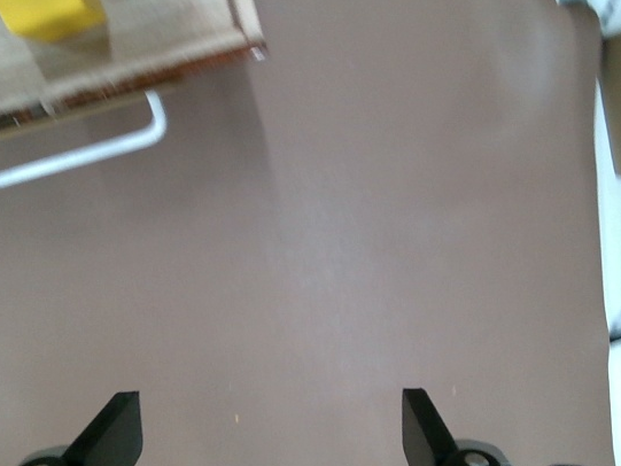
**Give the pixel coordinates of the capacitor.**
Capacitor not visible

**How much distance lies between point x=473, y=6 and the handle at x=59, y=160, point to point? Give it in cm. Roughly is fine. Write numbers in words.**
Forty-two centimetres

